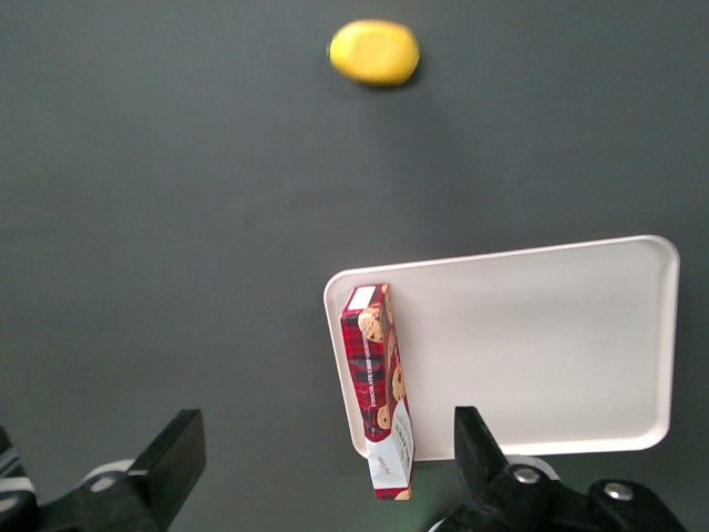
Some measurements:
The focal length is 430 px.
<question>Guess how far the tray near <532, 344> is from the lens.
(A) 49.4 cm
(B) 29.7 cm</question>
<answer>A</answer>
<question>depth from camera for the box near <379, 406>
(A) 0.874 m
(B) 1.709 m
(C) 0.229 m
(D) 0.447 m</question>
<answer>D</answer>
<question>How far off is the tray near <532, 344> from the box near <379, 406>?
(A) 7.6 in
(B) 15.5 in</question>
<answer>A</answer>
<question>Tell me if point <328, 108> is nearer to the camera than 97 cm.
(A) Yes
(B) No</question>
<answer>A</answer>
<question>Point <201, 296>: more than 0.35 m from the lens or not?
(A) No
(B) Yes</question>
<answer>B</answer>
